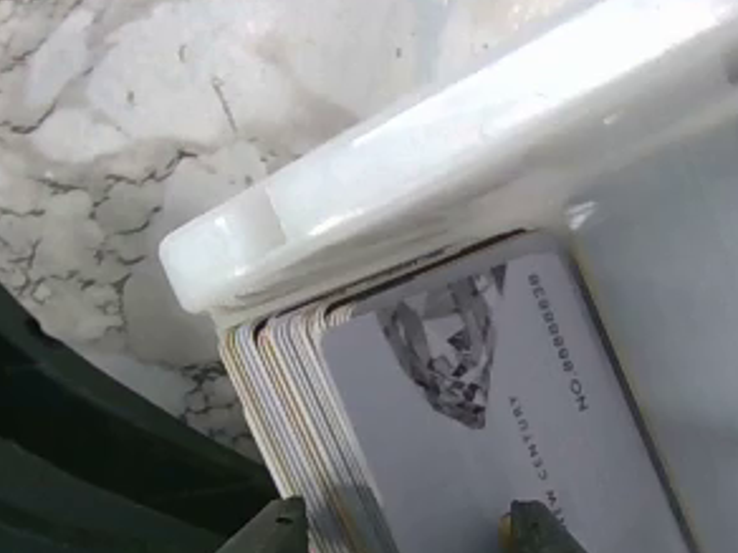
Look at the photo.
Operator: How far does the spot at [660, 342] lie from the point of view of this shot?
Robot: about 17.2 cm
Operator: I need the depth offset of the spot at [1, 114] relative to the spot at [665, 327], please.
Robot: about 8.3 cm
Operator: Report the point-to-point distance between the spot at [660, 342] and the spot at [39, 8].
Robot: about 16.1 cm
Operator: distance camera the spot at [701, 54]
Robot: about 10.5 cm
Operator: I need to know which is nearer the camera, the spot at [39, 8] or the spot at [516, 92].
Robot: the spot at [516, 92]
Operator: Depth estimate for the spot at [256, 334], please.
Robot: about 14.3 cm
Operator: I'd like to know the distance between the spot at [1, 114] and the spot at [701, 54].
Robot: about 19.4 cm
